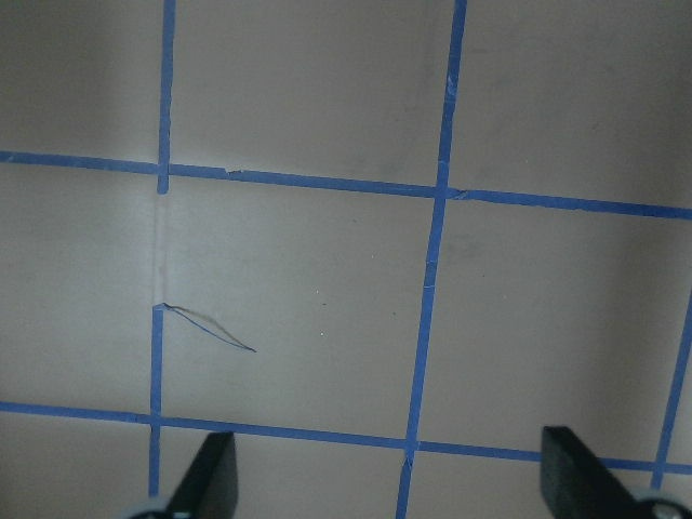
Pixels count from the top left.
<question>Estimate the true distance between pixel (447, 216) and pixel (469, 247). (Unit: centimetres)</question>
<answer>It comes to 3.4cm.</answer>
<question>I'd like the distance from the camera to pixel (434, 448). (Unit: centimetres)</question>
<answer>Around 48.1cm.</answer>
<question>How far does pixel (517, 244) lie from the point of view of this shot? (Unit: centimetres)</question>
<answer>44.6cm, roughly.</answer>
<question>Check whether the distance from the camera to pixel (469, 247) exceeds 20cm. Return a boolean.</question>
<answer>true</answer>
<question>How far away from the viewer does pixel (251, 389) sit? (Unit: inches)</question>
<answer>Roughly 18.7in from the viewpoint.</answer>
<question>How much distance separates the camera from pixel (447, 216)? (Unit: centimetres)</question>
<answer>About 44.4cm.</answer>
